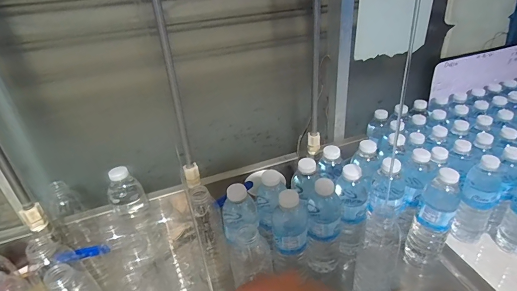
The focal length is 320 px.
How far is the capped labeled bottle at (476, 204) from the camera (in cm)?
66.4
